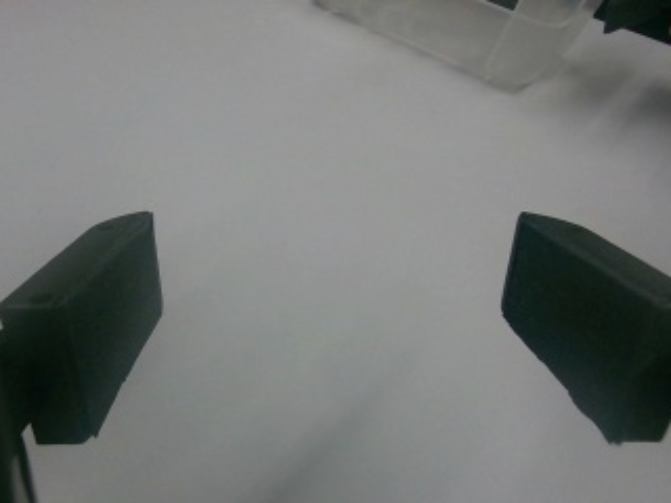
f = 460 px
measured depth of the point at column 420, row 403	167 millimeters
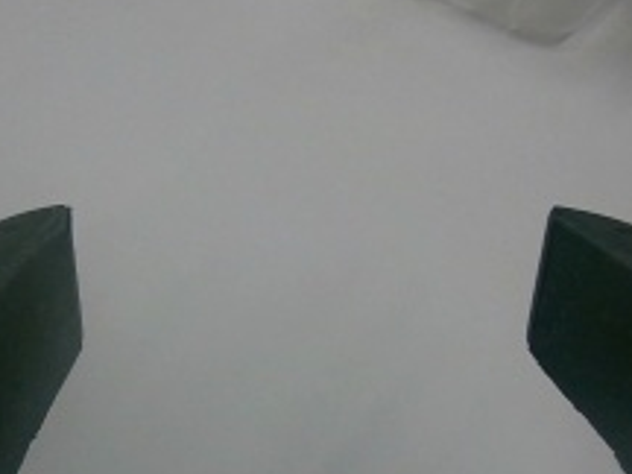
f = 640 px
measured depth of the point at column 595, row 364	90 millimeters
